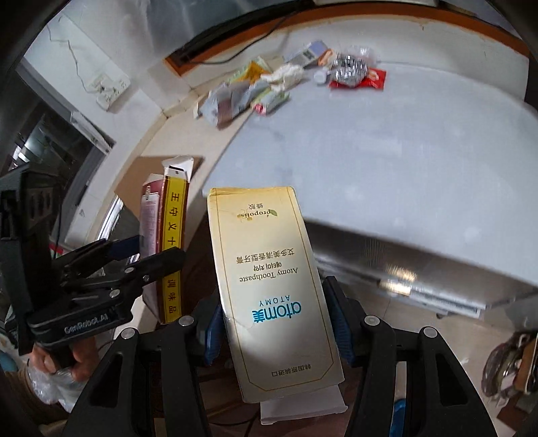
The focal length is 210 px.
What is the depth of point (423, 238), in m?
0.18
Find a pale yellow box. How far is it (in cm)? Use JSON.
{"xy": [281, 337], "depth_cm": 8.2}
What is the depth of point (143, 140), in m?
0.73
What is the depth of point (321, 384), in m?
0.07
